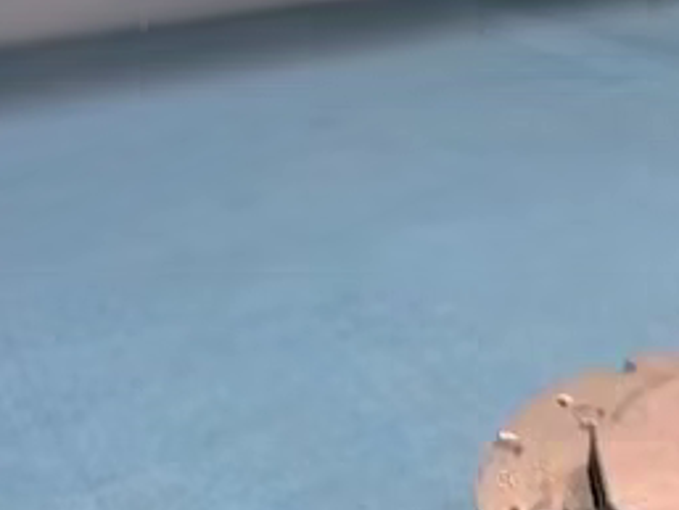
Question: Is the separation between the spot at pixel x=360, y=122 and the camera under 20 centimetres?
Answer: No

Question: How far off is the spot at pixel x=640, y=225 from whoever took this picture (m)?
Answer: Roughly 0.306 metres from the viewpoint.

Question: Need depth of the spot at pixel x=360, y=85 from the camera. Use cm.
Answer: Maybe 42.4 centimetres.

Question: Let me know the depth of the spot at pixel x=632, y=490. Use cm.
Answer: Somewhere near 13.3 centimetres.

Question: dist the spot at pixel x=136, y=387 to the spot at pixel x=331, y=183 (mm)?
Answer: ~121 millimetres

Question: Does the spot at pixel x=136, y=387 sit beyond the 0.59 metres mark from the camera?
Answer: No

